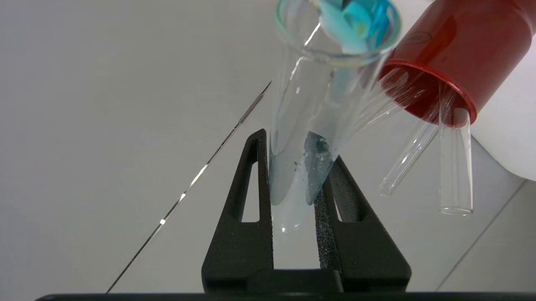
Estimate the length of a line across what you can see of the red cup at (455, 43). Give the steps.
Actual size ≈ 7.5 cm
Edges: (420, 16), (503, 80)
Size in the image = √((503 − 420)² + (80 − 16)²) = 105 px
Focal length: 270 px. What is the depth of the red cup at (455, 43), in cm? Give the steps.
Depth = focal length × actual size ÷ size in the image = 270 × 7.5 ÷ 105 = 19.3 cm
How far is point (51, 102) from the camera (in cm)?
29.8
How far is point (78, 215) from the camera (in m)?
0.33
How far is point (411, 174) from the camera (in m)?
0.40
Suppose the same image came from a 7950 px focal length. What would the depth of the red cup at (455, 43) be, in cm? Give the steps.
Depth = focal length × actual size ÷ size in the image = 7950 × 7.5 ÷ 105 = 567.9 cm
